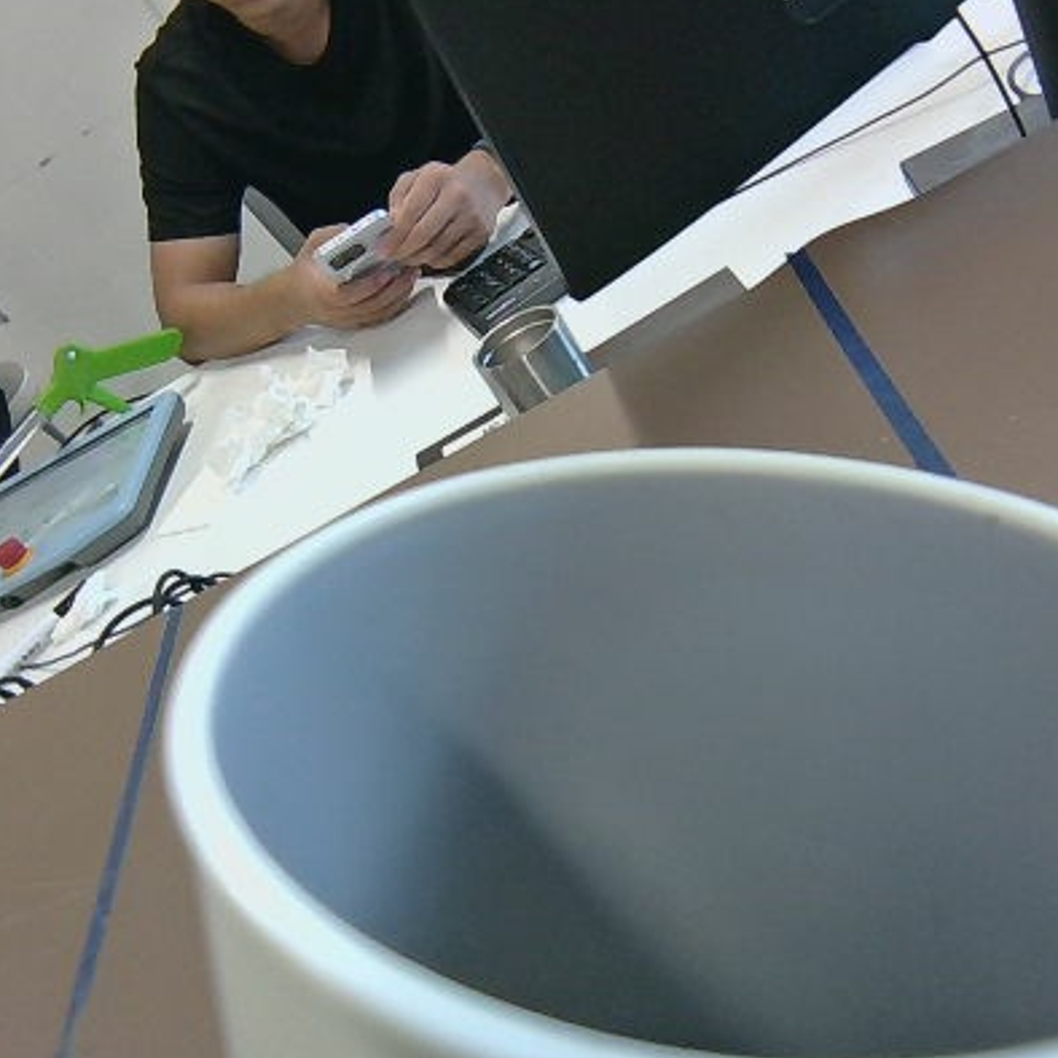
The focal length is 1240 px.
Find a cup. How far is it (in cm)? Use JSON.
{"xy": [530, 358], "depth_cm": 69.6}
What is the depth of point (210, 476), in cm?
110.2
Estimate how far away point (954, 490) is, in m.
0.119
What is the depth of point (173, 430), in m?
1.185
